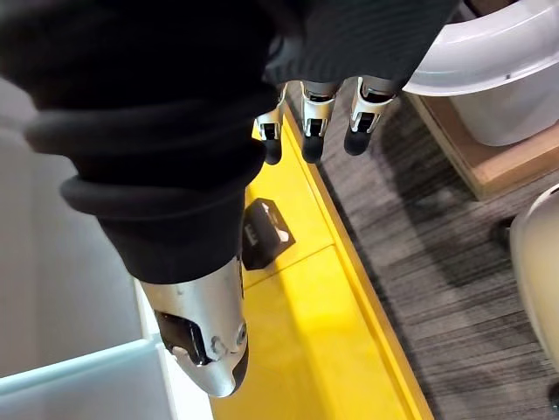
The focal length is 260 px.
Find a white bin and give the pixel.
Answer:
(489, 71)

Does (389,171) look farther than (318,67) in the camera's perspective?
Yes

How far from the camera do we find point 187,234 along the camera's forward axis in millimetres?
58

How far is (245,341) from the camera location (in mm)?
89

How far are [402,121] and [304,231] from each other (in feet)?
1.229

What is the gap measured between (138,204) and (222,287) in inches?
1.28

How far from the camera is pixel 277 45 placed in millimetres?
53

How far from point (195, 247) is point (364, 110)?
114 millimetres

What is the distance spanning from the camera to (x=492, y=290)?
1.646ft

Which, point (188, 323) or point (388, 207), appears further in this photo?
point (388, 207)

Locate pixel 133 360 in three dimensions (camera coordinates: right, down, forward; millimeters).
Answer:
(-437, 441, 823)

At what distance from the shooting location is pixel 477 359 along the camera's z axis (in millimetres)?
504

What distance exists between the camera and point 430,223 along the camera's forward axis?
0.573 meters

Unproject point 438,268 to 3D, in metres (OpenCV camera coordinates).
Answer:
(0.346, 0.104, 0.556)

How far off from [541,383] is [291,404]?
442mm

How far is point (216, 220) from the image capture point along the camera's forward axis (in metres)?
0.060

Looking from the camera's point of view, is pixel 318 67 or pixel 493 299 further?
pixel 493 299

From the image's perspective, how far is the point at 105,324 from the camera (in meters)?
0.805
